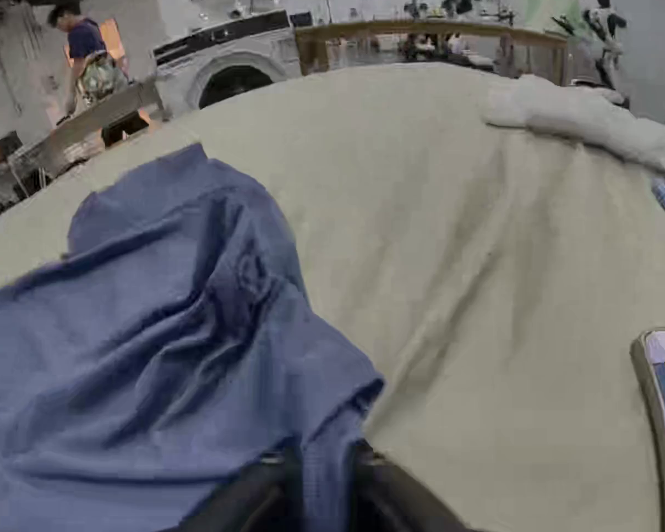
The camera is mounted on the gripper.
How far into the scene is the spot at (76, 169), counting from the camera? 67.8 centimeters
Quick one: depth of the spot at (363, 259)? 18.2 centimeters
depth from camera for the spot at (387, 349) 13.6 centimeters
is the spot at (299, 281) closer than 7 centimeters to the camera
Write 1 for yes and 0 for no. 0
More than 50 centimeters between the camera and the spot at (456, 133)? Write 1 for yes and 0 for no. 0
